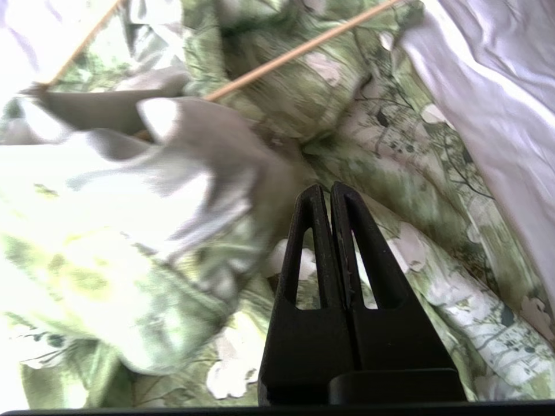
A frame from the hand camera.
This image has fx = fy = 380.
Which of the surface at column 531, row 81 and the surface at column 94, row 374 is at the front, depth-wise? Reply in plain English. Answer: In the comparison between the surface at column 531, row 81 and the surface at column 94, row 374, the closer to the camera is the surface at column 94, row 374.
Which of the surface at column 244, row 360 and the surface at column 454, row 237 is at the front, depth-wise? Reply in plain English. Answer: In the comparison between the surface at column 244, row 360 and the surface at column 454, row 237, the closer to the camera is the surface at column 244, row 360.
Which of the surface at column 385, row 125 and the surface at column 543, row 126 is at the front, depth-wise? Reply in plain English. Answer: In the comparison between the surface at column 385, row 125 and the surface at column 543, row 126, the closer to the camera is the surface at column 385, row 125.
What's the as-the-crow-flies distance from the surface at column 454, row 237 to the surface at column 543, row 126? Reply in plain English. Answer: A string stretched from the surface at column 454, row 237 to the surface at column 543, row 126 would measure 19.1 cm.
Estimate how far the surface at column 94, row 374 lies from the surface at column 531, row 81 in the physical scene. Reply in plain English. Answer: The surface at column 531, row 81 and the surface at column 94, row 374 sit about 51.1 cm from each other.
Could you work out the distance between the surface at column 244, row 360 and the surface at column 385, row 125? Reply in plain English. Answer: Taking depth into account, the surface at column 244, row 360 and the surface at column 385, row 125 are 24.0 cm apart.
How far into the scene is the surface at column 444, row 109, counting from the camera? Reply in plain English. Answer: By my estimate, the surface at column 444, row 109 is 38.1 cm from the camera.
